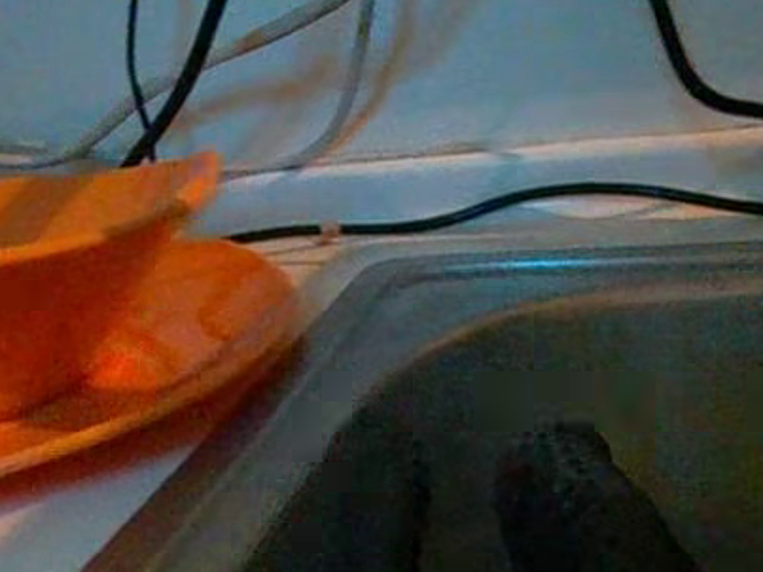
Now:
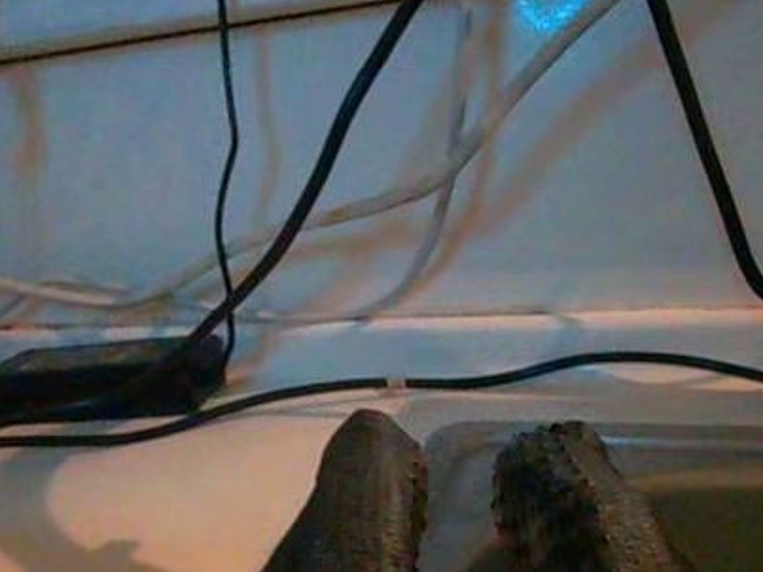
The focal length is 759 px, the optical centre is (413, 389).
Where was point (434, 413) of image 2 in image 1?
[370, 254]
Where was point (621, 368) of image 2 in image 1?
[563, 203]
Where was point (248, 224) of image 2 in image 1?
[166, 63]
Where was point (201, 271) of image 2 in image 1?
[119, 119]
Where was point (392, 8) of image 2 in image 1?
out of view
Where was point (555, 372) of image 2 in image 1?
[495, 212]
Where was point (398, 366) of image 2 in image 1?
[332, 213]
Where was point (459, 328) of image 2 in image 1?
[394, 172]
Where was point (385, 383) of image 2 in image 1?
[318, 230]
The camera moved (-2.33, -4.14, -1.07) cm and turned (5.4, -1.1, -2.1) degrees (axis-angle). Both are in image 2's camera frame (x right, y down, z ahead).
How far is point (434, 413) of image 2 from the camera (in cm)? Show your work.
Same point in image 1: (370, 254)
Lens distortion: small
With the camera's turn undone = (370, 254) rotated by (-5.4, 1.1, 2.1) degrees = (389, 326)
Disparity in y = 326 − 413 = -87 px
Pixels from centre = 326 − 389 = -63 px
Depth = (focal length × move down − pixels from centre × move ahead) ÷ disparity = (759 × (-4.14) − (-63) × (-1.07)) ÷ (-87) = (-3142.26 − 67.41) ÷ (-87) = -3209.67 ÷ (-87) = 36.9 cm
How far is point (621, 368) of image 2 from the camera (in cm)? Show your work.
Same point in image 1: (563, 203)
Lens distortion: small
With the camera's turn undone = (563, 203) rotated by (-5.4, 1.1, 2.1) degrees = (581, 282)
Disparity in y = 282 − 368 = -86 px
Pixels from centre = 282 − 389 = -107 px
Depth = (focal length × move down − pixels from centre × move ahead) ÷ disparity = (759 × (-4.14) − (-107) × (-1.07)) ÷ (-86) = (-3142.26 − 114.49) ÷ (-86) = -3256.75 ÷ (-86) = 37.9 cm
